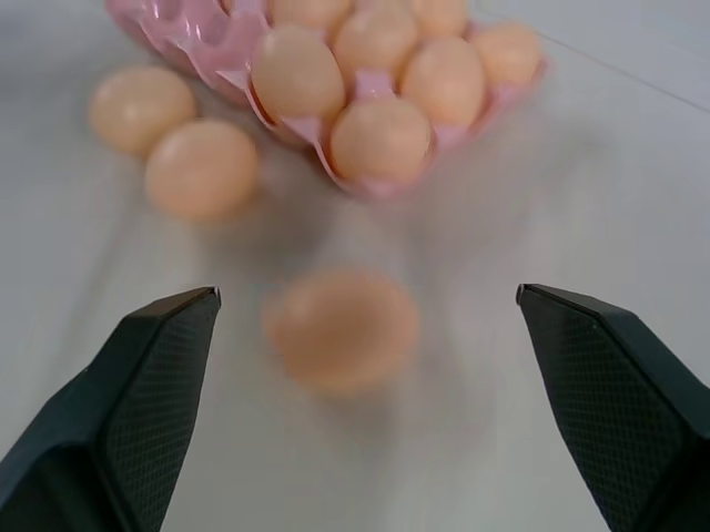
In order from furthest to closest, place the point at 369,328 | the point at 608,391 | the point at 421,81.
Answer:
the point at 421,81 → the point at 369,328 → the point at 608,391

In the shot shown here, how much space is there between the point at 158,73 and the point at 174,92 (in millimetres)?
13

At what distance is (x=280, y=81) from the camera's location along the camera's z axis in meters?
0.19

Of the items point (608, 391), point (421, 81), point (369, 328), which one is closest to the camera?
point (608, 391)

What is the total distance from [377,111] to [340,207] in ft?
0.16

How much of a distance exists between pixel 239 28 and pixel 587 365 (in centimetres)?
21.8

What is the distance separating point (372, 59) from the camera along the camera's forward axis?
20.4cm

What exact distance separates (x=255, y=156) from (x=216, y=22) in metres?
0.10

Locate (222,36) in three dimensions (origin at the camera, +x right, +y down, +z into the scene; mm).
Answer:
(-65, -118, 223)

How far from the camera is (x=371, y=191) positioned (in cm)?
18.6

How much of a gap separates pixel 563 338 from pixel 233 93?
187 millimetres

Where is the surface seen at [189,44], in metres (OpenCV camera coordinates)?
(-0.080, -0.110, 0.216)

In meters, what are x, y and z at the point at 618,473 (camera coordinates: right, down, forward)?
(0.041, 0.032, 0.066)

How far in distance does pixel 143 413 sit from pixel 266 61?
0.548ft

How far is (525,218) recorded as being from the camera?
202 millimetres

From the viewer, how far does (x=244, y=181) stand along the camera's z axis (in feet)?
0.60

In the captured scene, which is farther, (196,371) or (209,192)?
(209,192)

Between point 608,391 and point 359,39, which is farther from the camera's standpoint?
point 359,39

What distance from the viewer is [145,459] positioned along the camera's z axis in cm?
6.4

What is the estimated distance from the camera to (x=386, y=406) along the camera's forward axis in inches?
5.79

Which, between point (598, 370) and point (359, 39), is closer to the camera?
point (598, 370)

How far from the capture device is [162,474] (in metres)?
0.07

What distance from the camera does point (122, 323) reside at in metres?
0.07
